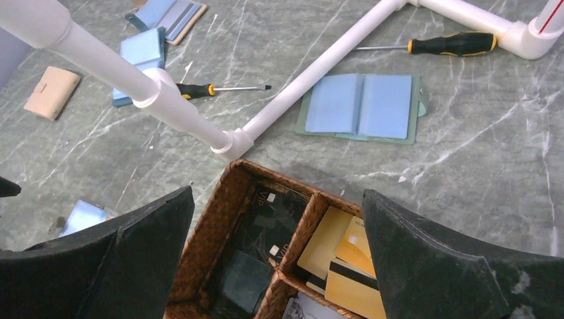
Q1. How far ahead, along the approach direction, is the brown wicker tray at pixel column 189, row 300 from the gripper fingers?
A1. approx. 1.2 cm

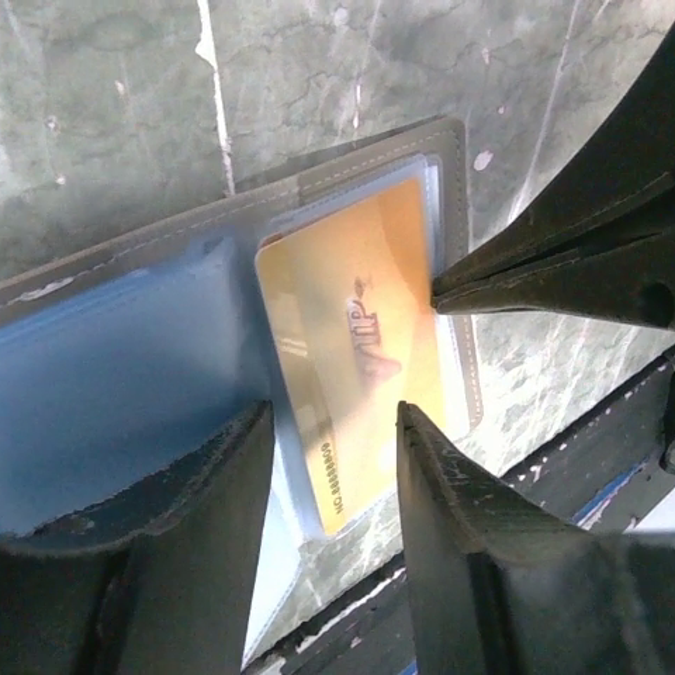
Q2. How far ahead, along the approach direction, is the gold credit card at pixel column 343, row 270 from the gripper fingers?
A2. approx. 2.5 cm

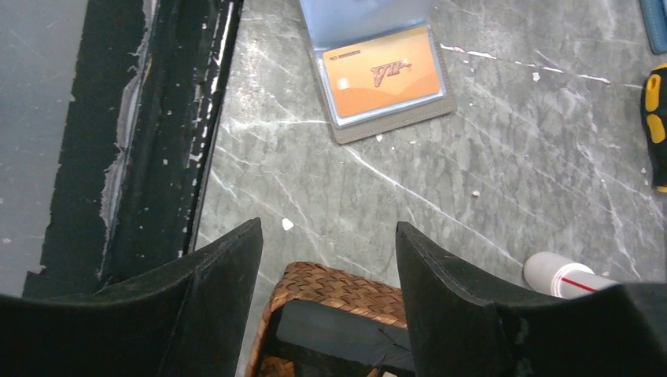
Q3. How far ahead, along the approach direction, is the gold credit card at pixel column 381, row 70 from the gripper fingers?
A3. approx. 16.7 cm

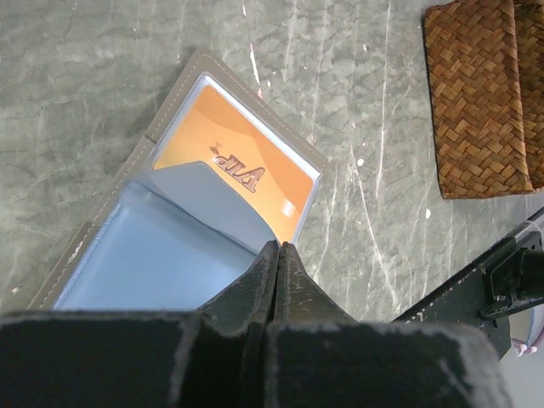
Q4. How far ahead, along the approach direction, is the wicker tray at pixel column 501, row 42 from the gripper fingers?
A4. approx. 22.2 cm

